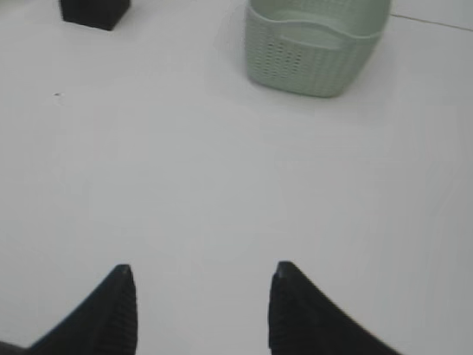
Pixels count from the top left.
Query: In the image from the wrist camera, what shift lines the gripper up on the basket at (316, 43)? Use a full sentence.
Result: The in-plane displacement between the gripper axis and the basket at (316, 43) amounts to 12.8 cm to the right and 2.4 cm up.
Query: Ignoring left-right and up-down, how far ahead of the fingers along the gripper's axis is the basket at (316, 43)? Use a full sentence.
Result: Along where the gripper points, the separation between its tips and the basket at (316, 43) is 36.9 cm.
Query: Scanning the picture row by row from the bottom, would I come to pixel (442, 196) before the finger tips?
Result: No.
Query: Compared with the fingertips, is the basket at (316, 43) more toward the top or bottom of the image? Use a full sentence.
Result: The basket at (316, 43) is closer to the top edge than the fingertips.
